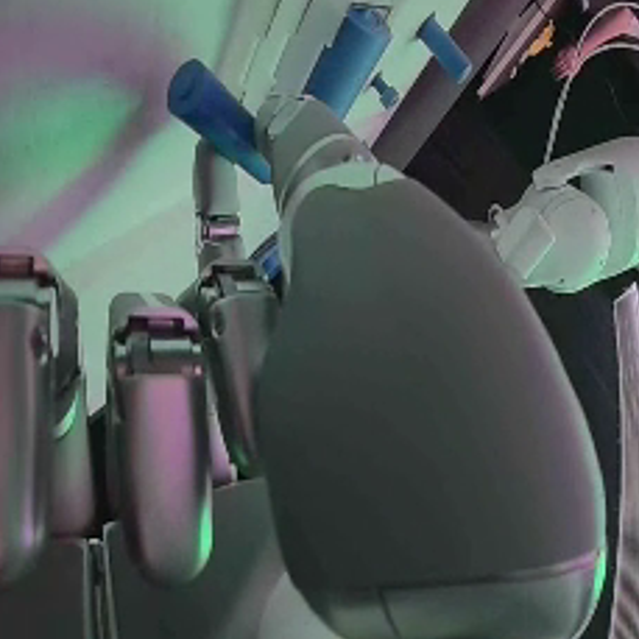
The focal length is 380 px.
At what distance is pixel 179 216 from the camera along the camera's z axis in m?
0.182

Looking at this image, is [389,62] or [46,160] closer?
[46,160]

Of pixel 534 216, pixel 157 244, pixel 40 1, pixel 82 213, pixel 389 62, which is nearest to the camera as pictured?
pixel 40 1

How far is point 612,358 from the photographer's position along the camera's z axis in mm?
2428

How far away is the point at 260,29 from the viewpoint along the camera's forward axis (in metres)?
0.108

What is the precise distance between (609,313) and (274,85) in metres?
3.546

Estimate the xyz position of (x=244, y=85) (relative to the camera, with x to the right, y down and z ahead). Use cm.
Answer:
(-2.7, -6.8, 12.4)

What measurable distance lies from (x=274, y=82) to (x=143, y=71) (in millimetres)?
55

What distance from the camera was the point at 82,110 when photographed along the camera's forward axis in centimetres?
8.9

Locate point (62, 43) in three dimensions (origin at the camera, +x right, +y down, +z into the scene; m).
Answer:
(-0.064, -0.053, 0.068)

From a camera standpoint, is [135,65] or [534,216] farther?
[534,216]

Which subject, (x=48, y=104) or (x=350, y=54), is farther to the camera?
(x=350, y=54)

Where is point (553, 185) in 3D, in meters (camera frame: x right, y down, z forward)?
(0.234, -0.099, 0.321)

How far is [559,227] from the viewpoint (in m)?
0.305

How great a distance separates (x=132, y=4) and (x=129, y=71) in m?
0.019

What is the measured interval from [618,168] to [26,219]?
0.463 meters

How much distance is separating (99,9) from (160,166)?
0.236 feet

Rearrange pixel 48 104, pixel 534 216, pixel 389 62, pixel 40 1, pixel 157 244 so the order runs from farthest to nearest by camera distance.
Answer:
pixel 534 216, pixel 389 62, pixel 157 244, pixel 48 104, pixel 40 1

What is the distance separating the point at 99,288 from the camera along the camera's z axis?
16.9 centimetres

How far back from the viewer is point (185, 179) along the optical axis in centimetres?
16.2

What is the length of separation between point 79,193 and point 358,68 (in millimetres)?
116

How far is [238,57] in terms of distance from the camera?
0.118m

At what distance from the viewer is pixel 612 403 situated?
221.5cm
